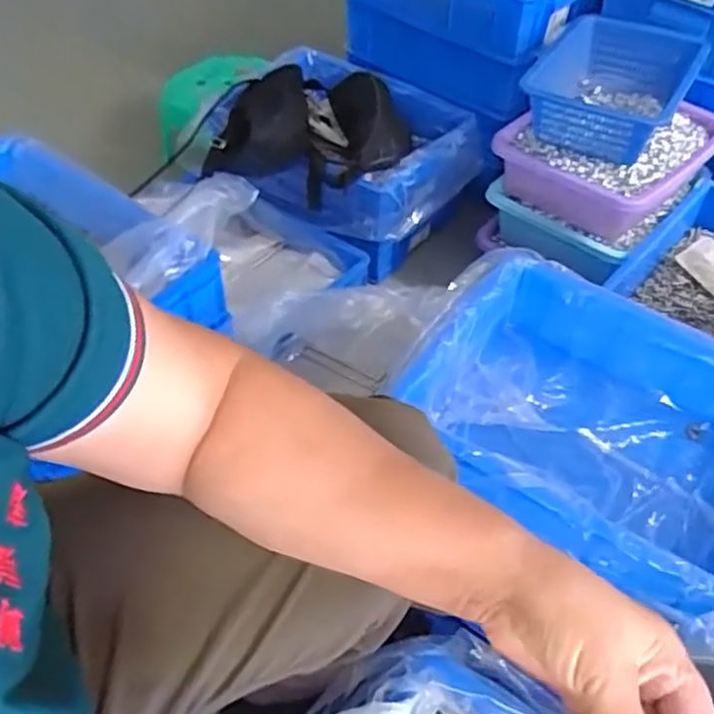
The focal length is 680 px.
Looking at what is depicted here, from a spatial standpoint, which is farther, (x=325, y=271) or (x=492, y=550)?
(x=325, y=271)

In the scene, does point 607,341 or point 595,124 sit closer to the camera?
point 607,341

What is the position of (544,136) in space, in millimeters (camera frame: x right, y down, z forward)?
(307, -355, 1107)

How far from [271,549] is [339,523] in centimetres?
6.4

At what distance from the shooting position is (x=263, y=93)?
3.932 feet

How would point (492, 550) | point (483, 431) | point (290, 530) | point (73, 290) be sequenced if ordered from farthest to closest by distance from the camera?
point (483, 431)
point (290, 530)
point (492, 550)
point (73, 290)

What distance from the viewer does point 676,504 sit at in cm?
72.4

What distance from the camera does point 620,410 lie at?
31.49 inches

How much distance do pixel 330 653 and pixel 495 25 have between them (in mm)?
1144

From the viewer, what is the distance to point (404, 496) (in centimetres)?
34.9

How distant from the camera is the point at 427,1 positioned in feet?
4.216

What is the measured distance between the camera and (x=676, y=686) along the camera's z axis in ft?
0.972

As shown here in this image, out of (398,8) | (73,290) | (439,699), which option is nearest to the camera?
(73,290)

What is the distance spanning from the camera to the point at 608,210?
40.74 inches

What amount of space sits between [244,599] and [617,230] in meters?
0.913

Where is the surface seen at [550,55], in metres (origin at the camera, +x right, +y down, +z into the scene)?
(0.352, -0.539, 1.242)

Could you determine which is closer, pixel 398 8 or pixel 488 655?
pixel 488 655

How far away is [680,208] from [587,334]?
0.472m

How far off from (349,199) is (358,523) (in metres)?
0.930

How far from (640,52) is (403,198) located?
49.8 centimetres

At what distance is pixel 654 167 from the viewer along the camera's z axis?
3.479 feet

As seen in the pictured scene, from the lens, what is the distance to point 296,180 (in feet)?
4.182

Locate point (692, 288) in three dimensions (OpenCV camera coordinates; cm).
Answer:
(56.1, -11.3, 109.2)
